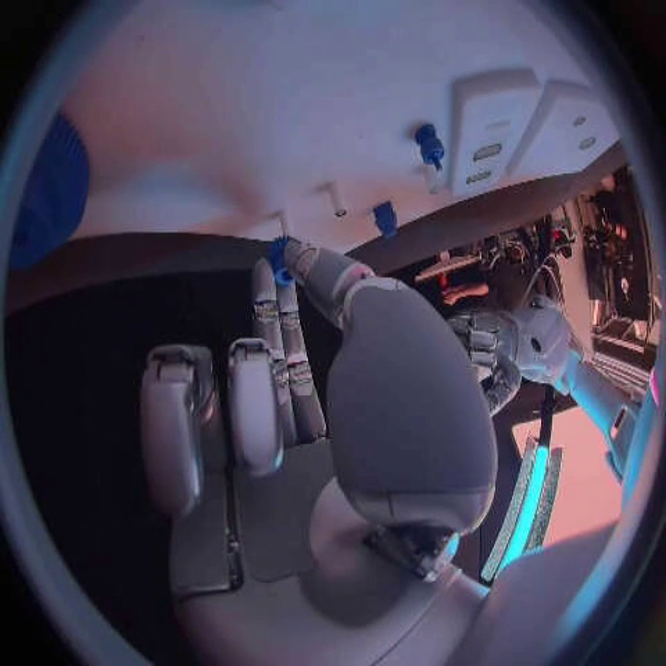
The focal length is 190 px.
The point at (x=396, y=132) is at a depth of 0.077 m.
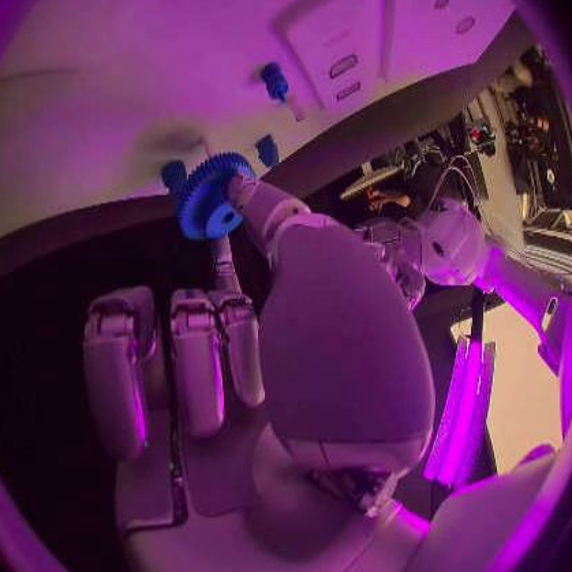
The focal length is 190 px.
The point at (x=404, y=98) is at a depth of 0.178 m.
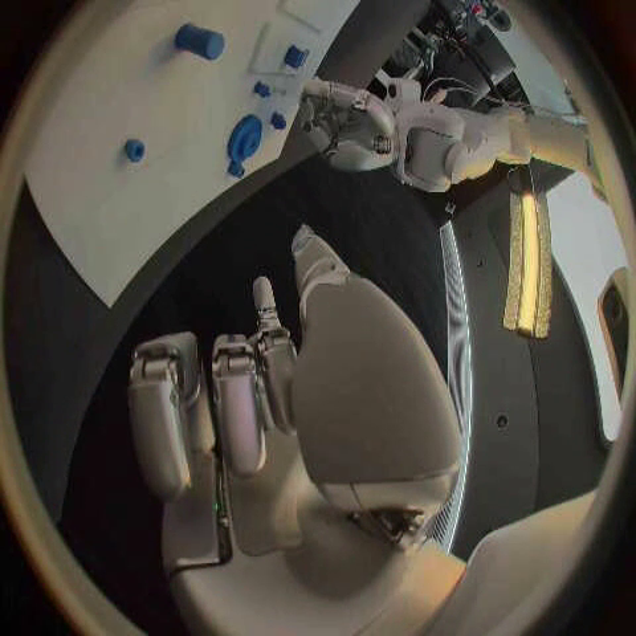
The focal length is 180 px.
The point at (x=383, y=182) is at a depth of 1.527 m.
